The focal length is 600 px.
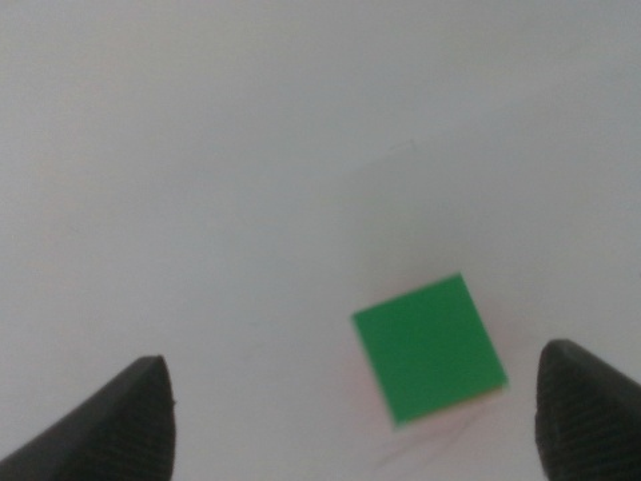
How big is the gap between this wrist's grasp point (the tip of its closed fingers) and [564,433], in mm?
37

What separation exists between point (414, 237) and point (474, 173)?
5.4 centimetres

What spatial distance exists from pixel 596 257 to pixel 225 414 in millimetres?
231

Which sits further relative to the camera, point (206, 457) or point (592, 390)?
point (206, 457)

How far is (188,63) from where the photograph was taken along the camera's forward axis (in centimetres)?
42.1

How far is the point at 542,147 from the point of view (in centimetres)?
36.1

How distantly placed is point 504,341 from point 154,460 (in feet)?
0.862

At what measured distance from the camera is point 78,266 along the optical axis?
1.293ft

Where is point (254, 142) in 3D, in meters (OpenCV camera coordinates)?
(-0.043, -0.064, 0.397)

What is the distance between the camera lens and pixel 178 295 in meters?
0.377

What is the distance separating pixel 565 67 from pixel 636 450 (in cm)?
34.0

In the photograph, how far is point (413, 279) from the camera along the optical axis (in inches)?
13.91

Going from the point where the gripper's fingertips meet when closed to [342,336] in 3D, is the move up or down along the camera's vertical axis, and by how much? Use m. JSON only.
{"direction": "down", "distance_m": 0.027}

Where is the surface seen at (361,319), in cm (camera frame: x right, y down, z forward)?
(1.6, 3.2, 24.0)

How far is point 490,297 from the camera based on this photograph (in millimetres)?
343

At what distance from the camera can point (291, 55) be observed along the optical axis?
40.9 cm

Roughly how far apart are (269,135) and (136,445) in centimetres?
31.2

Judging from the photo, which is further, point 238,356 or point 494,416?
point 238,356

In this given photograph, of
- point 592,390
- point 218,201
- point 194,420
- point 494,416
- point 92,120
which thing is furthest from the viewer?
point 92,120

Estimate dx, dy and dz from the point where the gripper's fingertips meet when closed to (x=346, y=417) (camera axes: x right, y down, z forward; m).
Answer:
(0.005, 0.070, 0.221)

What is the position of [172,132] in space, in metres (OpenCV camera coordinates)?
(-0.098, -0.072, 0.409)

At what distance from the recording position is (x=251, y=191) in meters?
0.387

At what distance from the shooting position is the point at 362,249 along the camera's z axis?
0.364 m

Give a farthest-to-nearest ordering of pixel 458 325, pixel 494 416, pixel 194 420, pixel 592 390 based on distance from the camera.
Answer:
1. pixel 194 420
2. pixel 494 416
3. pixel 458 325
4. pixel 592 390

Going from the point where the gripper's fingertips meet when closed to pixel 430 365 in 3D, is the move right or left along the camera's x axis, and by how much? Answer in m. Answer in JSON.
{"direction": "right", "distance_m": 0.034}

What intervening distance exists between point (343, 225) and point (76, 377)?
0.186 meters

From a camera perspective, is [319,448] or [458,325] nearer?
[458,325]
